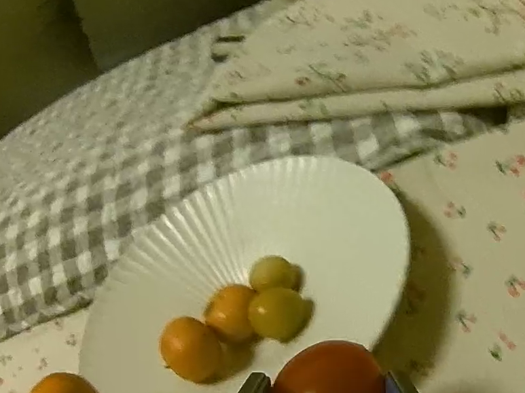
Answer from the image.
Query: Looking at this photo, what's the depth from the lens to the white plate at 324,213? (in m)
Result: 0.305m, roughly.
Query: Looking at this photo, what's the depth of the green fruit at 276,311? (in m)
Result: 0.266m, roughly.
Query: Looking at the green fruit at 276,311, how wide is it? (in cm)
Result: Approximately 3.2cm.
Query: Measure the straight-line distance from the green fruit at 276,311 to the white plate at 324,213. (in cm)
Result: Straight line: 7.3cm.
